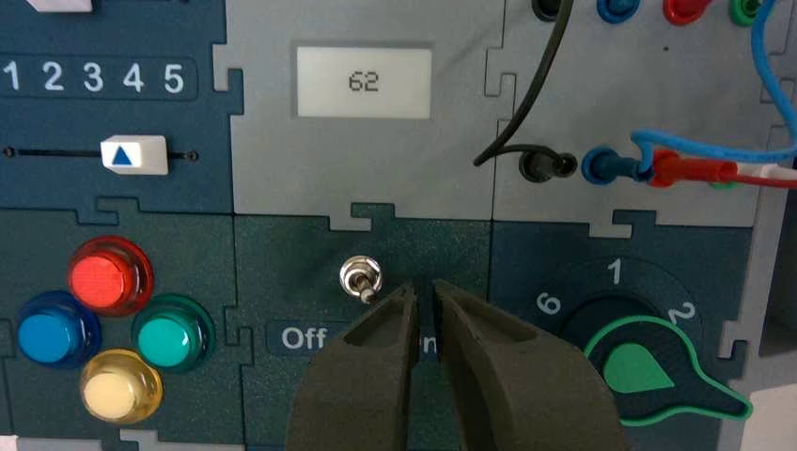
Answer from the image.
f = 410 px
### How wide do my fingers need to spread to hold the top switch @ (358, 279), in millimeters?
17 millimeters.

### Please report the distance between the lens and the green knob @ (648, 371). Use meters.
0.141 meters.

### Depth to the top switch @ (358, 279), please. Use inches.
6.2 inches.

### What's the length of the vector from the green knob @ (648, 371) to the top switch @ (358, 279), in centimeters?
10.9 centimeters.

